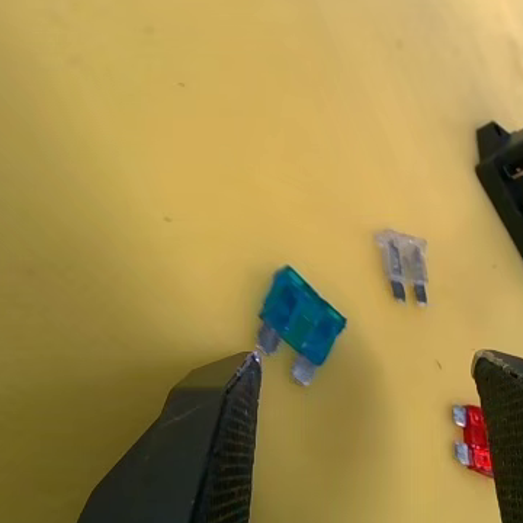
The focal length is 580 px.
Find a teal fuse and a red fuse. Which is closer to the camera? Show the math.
Teal fuse: at (298, 318), depth ~ 11.4 cm
Red fuse: at (472, 451), depth ~ 14.4 cm
Comparison: 11.4 < 14.4
Answer: teal fuse
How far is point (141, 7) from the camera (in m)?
0.119
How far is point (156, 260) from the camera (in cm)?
10.1
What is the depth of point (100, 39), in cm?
10.9
